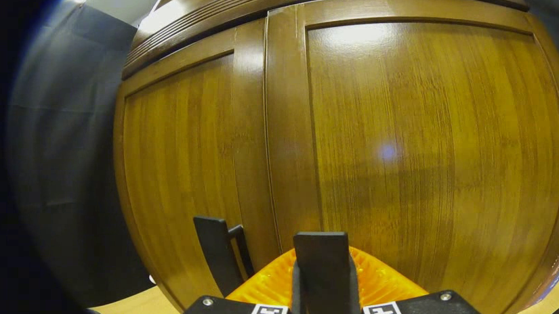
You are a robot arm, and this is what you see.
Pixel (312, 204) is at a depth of one hundred fifty-two millimetres.
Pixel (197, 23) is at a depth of two hundred one millimetres.
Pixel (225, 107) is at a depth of one hundred ninety millimetres.
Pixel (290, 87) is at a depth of one hundred fifty-five millimetres.
